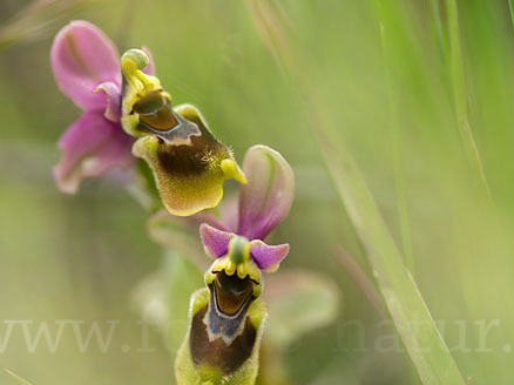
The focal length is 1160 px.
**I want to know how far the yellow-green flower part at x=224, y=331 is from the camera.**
11.1 centimeters

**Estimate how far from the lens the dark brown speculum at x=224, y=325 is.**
11.2 centimeters

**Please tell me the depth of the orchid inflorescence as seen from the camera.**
11.2 centimeters

